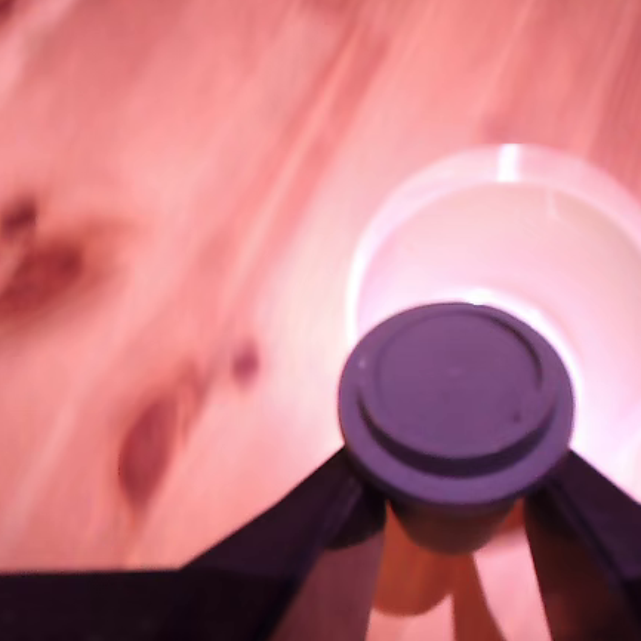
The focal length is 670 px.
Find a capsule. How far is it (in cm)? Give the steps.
Pixel: (456, 407)
Edge pixels: (364, 336), (534, 489)
Span in the image = sqrt((534 - 364)**2 + (489 - 336)**2) = 229 px
True span ~ 3.0 cm
Distance from the camera = focal length * true span / span in the image = 670 * 3.0 / 229 = 8.8 cm
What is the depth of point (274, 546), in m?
0.09
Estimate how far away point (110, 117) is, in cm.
27.9
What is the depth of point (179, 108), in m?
0.28
